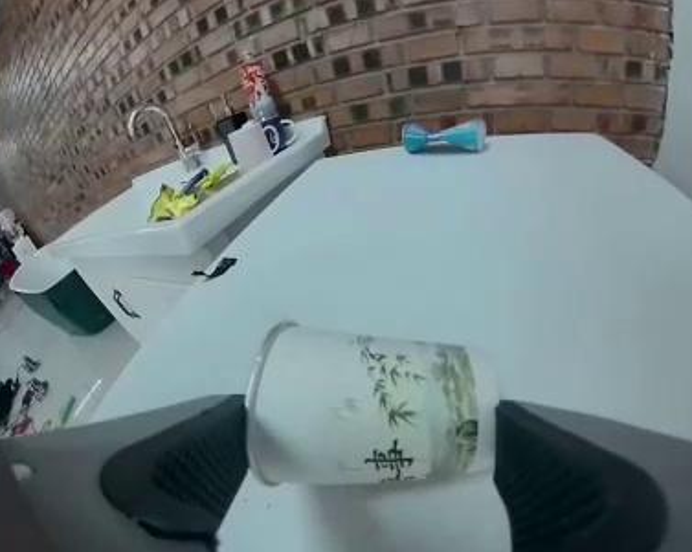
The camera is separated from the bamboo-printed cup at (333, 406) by 8.0 cm.
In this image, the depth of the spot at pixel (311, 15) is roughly 50.0 cm.
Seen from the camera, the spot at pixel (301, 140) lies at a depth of 63.6 cm.
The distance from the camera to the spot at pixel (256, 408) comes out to 8.1 cm.
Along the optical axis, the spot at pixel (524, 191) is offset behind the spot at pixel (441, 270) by 6.1 cm.
